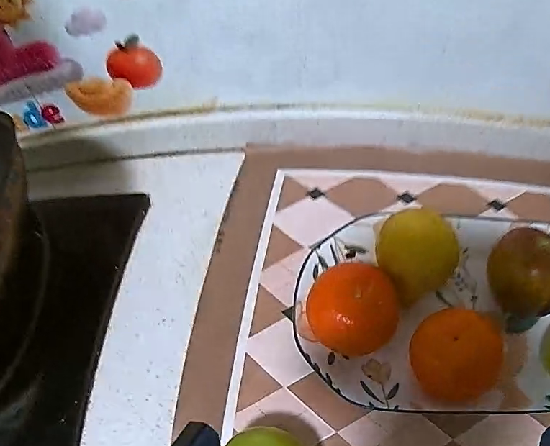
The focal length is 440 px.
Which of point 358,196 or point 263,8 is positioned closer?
point 263,8

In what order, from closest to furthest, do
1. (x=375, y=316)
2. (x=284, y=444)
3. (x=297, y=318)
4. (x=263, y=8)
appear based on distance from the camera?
1. (x=284, y=444)
2. (x=375, y=316)
3. (x=297, y=318)
4. (x=263, y=8)

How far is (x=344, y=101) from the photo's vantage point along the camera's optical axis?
399 mm

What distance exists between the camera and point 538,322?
0.921ft

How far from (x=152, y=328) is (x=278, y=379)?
0.393 feet

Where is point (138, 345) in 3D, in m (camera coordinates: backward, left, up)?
(-0.350, 0.118, -0.097)

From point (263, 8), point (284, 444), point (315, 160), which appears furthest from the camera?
point (315, 160)

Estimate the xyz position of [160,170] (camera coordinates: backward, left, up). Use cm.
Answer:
(-46.6, 12.5, 5.9)

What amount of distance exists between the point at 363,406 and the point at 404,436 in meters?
0.042

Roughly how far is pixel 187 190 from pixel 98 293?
132 mm

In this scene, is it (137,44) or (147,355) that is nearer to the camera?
(147,355)

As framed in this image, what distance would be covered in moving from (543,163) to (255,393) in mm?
340

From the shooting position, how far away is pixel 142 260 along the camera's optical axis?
15.74 inches

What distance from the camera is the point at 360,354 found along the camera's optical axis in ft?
0.906

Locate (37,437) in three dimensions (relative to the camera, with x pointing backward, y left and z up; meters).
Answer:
(-0.316, 0.222, -0.170)

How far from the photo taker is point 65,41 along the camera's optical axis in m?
0.379

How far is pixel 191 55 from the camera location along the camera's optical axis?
0.384 metres

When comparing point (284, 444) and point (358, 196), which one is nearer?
point (284, 444)

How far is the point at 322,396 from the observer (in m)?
0.294

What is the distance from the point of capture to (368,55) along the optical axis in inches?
13.83

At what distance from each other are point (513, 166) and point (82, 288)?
42.7cm

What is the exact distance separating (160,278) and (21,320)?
0.431 ft

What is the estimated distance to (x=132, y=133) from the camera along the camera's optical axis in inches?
18.19
